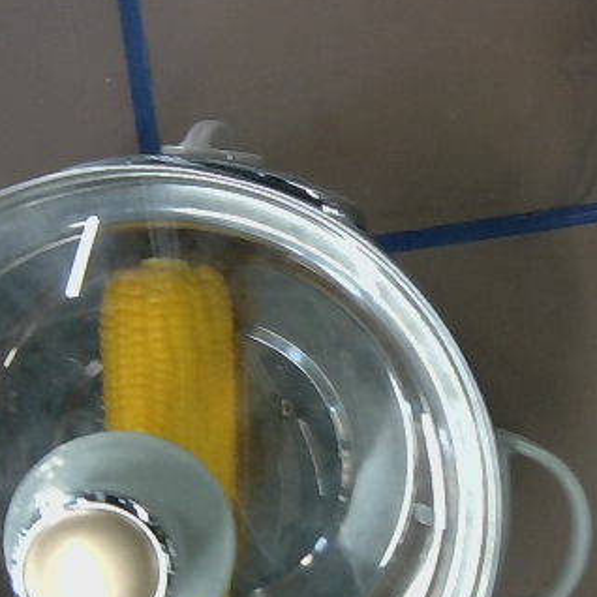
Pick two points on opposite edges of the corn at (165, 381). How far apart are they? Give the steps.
Real span ≈ 4.7 cm
Edges: (104, 381), (235, 381)
Span in pixels = 235 - 104 = 131 px
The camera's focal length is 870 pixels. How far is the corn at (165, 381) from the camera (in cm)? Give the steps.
Depth = focal length × real span / span in pixels = 870 × 4.7 / 131 = 31.2 cm
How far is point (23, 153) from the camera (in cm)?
40.4
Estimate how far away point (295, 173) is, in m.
0.411
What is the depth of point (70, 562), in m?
0.231
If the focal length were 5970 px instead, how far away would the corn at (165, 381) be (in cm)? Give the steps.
Depth = focal length × real span / span in pixels = 5970 × 4.7 / 131 = 214.2 cm
